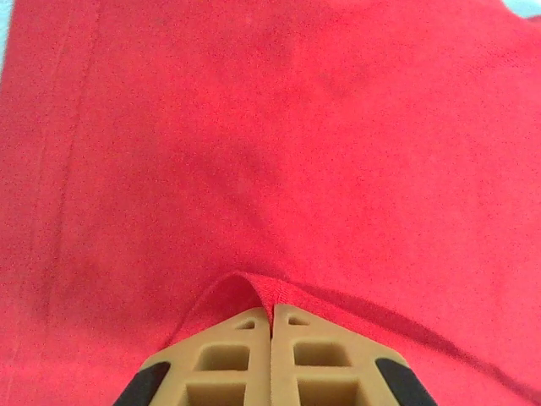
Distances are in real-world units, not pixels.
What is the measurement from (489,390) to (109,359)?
0.129 metres

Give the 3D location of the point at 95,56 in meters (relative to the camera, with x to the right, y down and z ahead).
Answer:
(-0.050, -0.042, 0.094)

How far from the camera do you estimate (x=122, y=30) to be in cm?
9.4

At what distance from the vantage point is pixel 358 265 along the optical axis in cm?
10.7

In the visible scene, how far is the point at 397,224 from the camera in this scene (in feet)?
0.357

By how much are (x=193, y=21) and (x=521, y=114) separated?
109 millimetres

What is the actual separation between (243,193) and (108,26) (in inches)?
2.42

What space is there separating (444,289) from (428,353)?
0.023 meters

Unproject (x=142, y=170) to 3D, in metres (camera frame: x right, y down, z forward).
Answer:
(-0.038, -0.009, 0.100)

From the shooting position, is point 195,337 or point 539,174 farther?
point 539,174

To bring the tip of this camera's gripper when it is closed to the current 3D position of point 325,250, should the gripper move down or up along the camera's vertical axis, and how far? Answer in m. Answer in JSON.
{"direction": "up", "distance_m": 0.018}

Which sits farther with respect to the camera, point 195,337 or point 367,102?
point 367,102

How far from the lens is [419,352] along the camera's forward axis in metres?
0.111

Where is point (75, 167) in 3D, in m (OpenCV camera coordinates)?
(-0.057, -0.010, 0.097)

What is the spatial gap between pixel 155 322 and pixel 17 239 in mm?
47

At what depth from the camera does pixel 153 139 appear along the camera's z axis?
0.099 metres

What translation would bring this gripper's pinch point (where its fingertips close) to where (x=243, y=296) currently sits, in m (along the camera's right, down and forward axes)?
(-0.008, -0.005, 0.008)

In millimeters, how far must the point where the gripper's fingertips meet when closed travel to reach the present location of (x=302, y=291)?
16

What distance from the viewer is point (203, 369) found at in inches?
2.72

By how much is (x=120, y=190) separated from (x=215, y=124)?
35mm

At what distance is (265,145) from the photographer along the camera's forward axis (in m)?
0.102

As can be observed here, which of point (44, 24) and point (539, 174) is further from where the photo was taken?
point (539, 174)

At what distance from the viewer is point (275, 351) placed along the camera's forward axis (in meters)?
0.067

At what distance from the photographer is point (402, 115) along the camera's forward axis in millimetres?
106

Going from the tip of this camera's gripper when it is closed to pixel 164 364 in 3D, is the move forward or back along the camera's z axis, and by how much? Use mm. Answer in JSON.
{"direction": "back", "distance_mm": 31}
